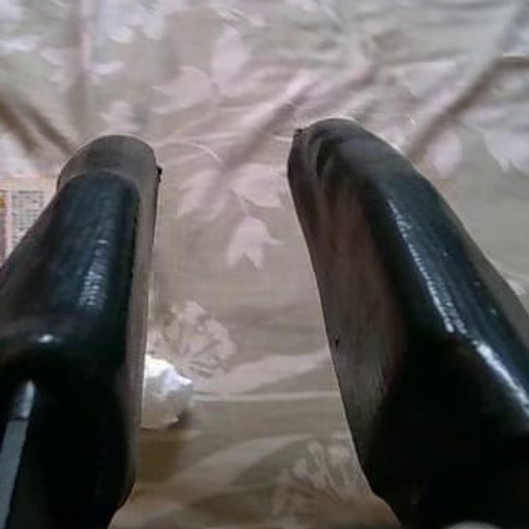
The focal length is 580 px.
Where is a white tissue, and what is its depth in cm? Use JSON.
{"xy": [167, 390], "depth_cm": 30.9}
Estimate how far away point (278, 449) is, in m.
0.31
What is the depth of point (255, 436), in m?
0.31
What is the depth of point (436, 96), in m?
0.39
